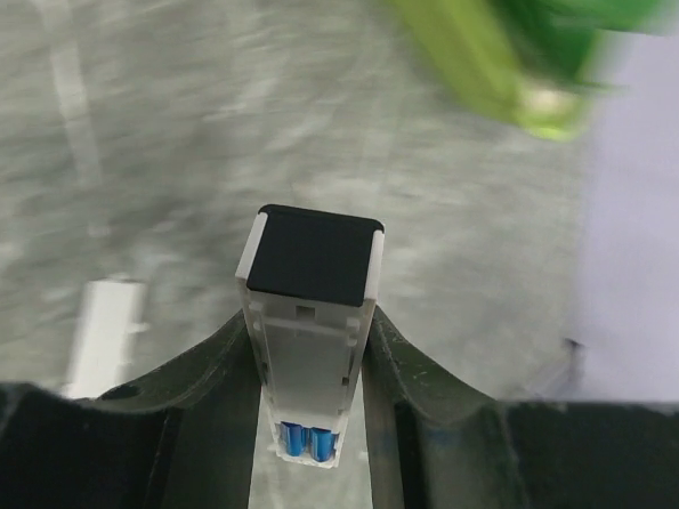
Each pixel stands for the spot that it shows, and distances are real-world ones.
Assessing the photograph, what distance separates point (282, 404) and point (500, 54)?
0.234 meters

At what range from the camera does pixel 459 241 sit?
420mm

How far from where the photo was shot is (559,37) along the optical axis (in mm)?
230

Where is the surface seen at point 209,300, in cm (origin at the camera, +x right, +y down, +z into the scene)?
(-7.6, 2.7, 25.9)

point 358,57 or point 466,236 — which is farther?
point 466,236

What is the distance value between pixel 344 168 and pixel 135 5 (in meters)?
0.153

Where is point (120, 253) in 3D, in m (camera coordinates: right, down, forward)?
(-0.110, 0.000, 0.221)

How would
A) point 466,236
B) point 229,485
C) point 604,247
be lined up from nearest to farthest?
1. point 229,485
2. point 466,236
3. point 604,247

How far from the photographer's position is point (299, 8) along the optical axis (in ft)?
0.854

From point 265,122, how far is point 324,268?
0.188 metres

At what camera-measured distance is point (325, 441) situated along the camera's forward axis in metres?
0.173

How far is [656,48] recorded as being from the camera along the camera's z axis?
21.48 inches

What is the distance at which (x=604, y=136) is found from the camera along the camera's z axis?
1.980 feet

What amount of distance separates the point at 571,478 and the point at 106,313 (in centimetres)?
23.4

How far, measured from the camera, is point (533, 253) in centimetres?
53.1

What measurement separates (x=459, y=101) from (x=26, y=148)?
30.0 centimetres

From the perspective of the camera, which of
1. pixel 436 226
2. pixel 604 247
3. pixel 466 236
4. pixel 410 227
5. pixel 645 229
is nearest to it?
pixel 410 227

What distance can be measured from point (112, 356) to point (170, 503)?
7.41 inches

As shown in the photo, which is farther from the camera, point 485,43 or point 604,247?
point 604,247

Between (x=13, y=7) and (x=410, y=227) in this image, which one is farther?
(x=410, y=227)

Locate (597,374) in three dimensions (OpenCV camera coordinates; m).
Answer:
(0.405, 0.189, 0.698)

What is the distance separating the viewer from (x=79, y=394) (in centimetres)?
22.0

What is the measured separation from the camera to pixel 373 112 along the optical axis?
1.037ft
